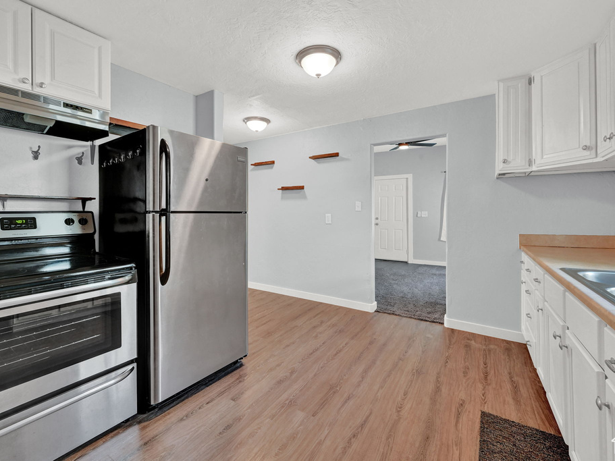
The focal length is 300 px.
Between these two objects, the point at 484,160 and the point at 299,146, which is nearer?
the point at 484,160

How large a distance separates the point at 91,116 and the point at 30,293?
1159mm

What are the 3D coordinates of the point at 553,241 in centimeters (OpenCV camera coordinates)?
(219, 10, 274)

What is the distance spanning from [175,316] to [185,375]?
1.38ft

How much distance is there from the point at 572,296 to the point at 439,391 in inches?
43.8

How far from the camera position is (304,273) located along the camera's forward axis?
4295mm

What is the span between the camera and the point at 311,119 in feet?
12.2

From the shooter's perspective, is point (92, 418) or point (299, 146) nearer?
point (92, 418)

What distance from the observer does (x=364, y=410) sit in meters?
1.87

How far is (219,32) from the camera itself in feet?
6.31

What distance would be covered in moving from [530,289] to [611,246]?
930 mm

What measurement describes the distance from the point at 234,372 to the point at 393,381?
1204 mm

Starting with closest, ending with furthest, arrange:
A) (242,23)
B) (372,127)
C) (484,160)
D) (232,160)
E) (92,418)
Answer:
(92,418), (242,23), (232,160), (484,160), (372,127)

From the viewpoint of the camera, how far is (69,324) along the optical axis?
1.44 m

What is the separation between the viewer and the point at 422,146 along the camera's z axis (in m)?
6.20

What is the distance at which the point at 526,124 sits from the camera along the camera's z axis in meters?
2.60

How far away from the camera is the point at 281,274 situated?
14.8 feet

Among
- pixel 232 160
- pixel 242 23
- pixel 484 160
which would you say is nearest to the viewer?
pixel 242 23

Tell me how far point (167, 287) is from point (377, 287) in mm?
3712

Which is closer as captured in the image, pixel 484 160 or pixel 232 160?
pixel 232 160

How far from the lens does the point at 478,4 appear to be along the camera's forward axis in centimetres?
172

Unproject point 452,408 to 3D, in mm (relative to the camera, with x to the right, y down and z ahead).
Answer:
(908, 1120, 1903)

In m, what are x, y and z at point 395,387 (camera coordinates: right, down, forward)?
(0.62, 1.11, 2.13)
